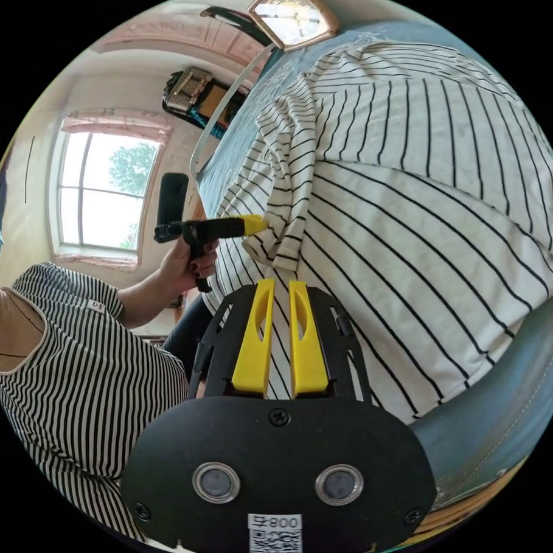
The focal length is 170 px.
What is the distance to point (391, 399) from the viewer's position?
0.11 m

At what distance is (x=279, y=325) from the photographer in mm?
251

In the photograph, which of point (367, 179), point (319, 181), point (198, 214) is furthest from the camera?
point (198, 214)

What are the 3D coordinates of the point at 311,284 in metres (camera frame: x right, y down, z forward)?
(0.045, 0.010, 0.215)

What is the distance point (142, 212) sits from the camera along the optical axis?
2.80 m

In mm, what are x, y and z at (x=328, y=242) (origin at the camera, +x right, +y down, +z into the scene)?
(65, -43, 207)

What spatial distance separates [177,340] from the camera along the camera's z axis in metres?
0.47

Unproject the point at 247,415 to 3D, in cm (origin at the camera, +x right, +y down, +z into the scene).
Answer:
(-0.9, 4.3, 4.3)

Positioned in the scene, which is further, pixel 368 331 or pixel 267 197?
pixel 267 197

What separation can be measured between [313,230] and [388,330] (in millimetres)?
154

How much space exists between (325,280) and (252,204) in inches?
9.93

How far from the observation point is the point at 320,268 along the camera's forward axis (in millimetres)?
211

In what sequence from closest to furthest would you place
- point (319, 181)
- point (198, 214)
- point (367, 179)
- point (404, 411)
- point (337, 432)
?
point (337, 432) < point (404, 411) < point (367, 179) < point (319, 181) < point (198, 214)

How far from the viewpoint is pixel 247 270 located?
0.34 meters

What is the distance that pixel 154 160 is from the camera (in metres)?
2.26

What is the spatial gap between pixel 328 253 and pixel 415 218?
0.353 feet

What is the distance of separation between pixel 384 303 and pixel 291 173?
9.95 inches

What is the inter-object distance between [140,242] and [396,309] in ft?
14.86

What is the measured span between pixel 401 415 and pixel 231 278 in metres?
0.38

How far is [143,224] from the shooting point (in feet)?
9.83

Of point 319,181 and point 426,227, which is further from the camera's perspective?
point 319,181

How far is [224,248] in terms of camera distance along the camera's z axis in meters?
0.43
